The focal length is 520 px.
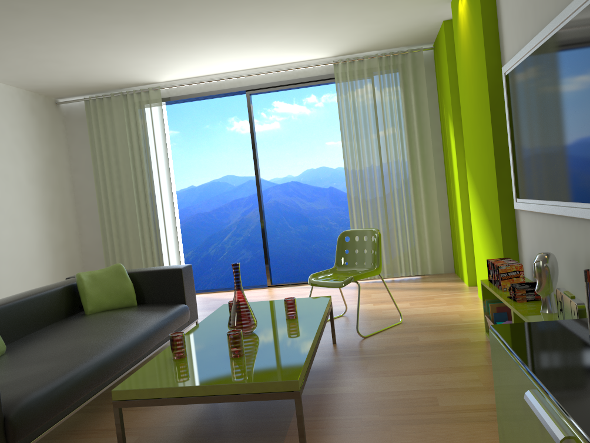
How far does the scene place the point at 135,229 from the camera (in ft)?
21.4

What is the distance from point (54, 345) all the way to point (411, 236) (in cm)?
409

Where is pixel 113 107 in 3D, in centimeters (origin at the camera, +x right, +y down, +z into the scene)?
(-223, -141, 643)

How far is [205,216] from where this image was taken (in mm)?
12380

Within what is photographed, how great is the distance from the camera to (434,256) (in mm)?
5994

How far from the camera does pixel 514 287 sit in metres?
2.88

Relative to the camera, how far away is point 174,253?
646cm

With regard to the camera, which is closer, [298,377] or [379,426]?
[298,377]

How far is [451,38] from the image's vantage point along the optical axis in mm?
5091

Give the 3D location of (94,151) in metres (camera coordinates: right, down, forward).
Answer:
(-2.52, -0.88, 6.57)

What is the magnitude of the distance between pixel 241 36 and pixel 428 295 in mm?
3037

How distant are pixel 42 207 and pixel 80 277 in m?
2.58

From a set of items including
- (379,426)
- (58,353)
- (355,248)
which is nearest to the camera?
(379,426)

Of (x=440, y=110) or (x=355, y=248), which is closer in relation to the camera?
(x=355, y=248)

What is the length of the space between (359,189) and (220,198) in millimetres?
6893

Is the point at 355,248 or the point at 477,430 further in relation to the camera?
the point at 355,248

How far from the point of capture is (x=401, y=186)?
237 inches

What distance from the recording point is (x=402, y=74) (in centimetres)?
591

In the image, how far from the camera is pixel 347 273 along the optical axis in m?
4.30

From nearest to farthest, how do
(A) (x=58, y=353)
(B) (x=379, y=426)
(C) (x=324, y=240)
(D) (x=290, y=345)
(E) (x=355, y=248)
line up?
(B) (x=379, y=426) < (D) (x=290, y=345) < (A) (x=58, y=353) < (E) (x=355, y=248) < (C) (x=324, y=240)

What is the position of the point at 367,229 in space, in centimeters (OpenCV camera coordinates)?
(60, 6, 428)

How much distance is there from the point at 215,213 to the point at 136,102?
6.19 m

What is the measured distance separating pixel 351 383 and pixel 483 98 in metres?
2.21
